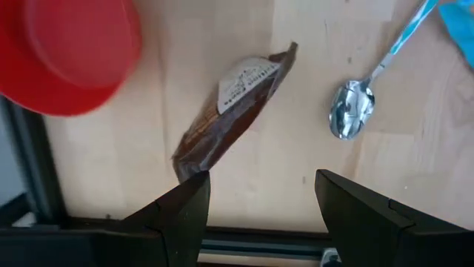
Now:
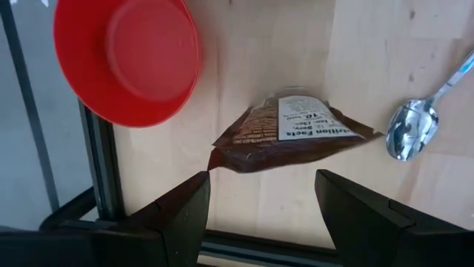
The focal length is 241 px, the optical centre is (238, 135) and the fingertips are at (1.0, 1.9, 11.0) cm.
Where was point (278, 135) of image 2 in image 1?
[218, 110]
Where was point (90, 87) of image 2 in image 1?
[10, 75]
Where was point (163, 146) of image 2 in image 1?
[105, 138]
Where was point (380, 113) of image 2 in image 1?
[322, 94]
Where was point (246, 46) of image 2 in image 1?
[187, 25]
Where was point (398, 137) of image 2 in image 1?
[339, 116]
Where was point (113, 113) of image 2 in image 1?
[36, 100]
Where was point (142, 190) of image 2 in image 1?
[85, 189]
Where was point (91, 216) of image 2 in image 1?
[24, 221]
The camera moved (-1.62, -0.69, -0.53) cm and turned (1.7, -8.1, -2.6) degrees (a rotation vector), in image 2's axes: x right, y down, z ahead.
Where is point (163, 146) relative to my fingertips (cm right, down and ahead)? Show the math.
Same point in image 1: (105, 138)
Lens distortion: small
With the camera's turn undone = (105, 138) rotated by (-1.7, 8.1, 2.6) degrees = (146, 140)
Parallax in x = 146 - 163 = -17 px
Pixels from centre = 146 - 238 = -92 px
Depth = (focal length * move right - pixels from centre * move ahead) / parallax = (241 * (-1.62) - (-92) * (-0.53)) / (-17) = (-390.42 - 48.76) / (-17) = -439.18 / (-17) = 25.8 cm
Right of the camera = (x - centre x) * depth / focal length = (163 - 238) * 25.8 / 241 = -8.0 cm
Down from the camera = (y - centre y) * depth / focal length = (146 - 135) * 25.8 / 241 = 1.2 cm
Offset = (right, down, depth) - fingertips = (-8.0, 1.2, 25.8) - (1.0, 1.9, 11.0) = (-9.0, -0.7, 14.8) cm
Between the fingers? no
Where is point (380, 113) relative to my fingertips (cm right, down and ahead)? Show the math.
Same point in image 1: (322, 94)
Lens distortion: small
With the camera's turn undone = (322, 94) rotated by (-1.7, 8.1, 2.6) degrees = (364, 104)
Parallax in x = 364 - 380 = -16 px
Pixels from centre = 364 - 238 = 126 px
Depth = (focal length * move right - pixels from centre * move ahead) / parallax = (241 * (-1.62) - 126 * (-0.53)) / (-16) = (-390.42 - (-66.78)) / (-16) = -323.64 / (-16) = 20.2 cm
Right of the camera = (x - centre x) * depth / focal length = (380 - 238) * 20.2 / 241 = 11.9 cm
Down from the camera = (y - centre y) * depth / focal length = (113 - 135) * 20.2 / 241 = -1.8 cm
Offset = (right, down, depth) - fingertips = (11.9, -1.8, 20.2) - (1.0, 1.9, 11.0) = (10.9, -3.7, 9.2) cm
Between the fingers? no
